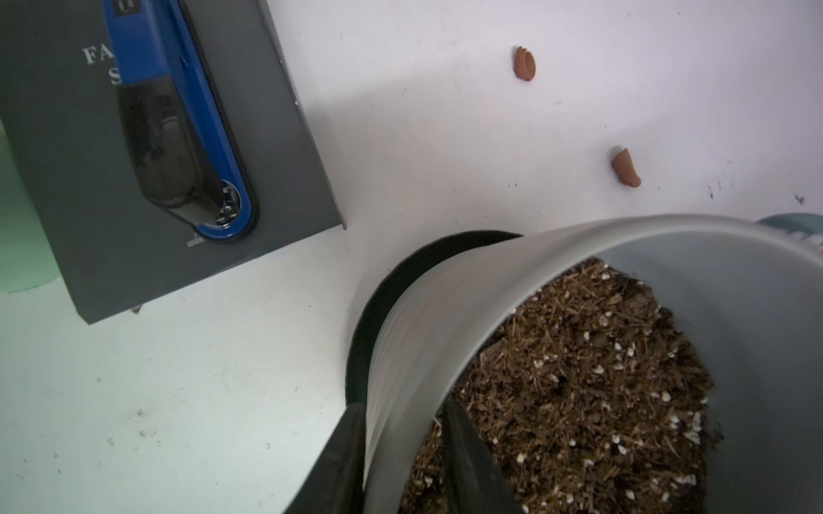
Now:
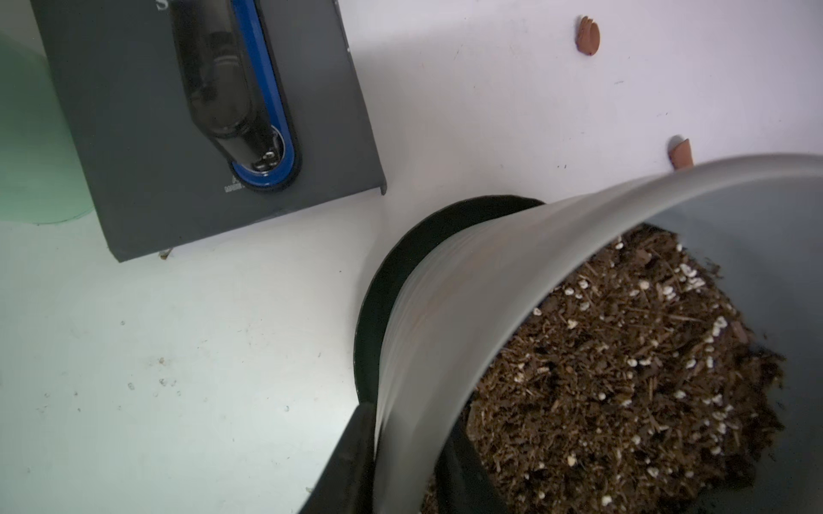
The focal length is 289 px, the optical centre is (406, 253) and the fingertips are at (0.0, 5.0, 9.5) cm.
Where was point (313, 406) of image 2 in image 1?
[294, 440]
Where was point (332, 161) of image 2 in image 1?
[289, 207]
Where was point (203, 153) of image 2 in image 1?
[159, 217]
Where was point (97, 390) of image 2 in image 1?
[77, 449]
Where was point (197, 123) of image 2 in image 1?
[148, 197]
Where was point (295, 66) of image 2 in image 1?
[247, 123]
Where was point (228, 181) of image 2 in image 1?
[189, 237]
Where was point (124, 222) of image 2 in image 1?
[92, 286]
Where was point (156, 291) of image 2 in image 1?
[129, 346]
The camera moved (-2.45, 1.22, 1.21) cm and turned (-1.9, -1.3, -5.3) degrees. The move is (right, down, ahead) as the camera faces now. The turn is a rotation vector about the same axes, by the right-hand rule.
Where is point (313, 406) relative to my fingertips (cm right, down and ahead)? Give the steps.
Match in image 1: (294, 440)
Lens distortion: small
Without the rotation = (294, 440) rotated by (1.9, 1.3, 5.3) degrees = (288, 415)
Shift in x = 288 - 313 = -25 px
Pixels from centre = 288 - 406 = -118 px
Depth = (focal length * move right - pixels from centre * move ahead) / shift = (289 * (-2.45) - (-118) * 1.21) / (-25) = (-708.05 - (-142.78)) / (-25) = -565.27 / (-25) = 22.6 cm
Right of the camera ≈ -7.2 cm
Down from the camera ≈ 11.2 cm
From the fingertips = (right, down, depth) - fingertips = (-7.2, 11.2, 22.6) - (0.0, 5.0, 9.5) = (-7.2, 6.2, 13.1) cm
Between the fingers? no
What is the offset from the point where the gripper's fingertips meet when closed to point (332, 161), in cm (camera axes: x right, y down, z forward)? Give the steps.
Match in image 1: (289, 207)
Lens distortion: small
Without the rotation = (289, 207) rotated by (1.9, 1.3, 5.3) degrees = (301, 187)
Shift in x = 301 - 332 = -31 px
Pixels from centre = 301 - 406 = -105 px
Depth = (focal length * move right - pixels from centre * move ahead) / shift = (289 * (-2.45) - (-105) * 1.21) / (-31) = (-708.05 - (-127.05)) / (-31) = -581 / (-31) = 18.7 cm
Right of the camera ≈ -4.8 cm
Down from the camera ≈ -5.6 cm
From the fingertips = (right, down, depth) - fingertips = (-4.8, -5.6, 18.7) - (0.0, 5.0, 9.5) = (-4.8, -10.6, 9.2) cm
Between the fingers? no
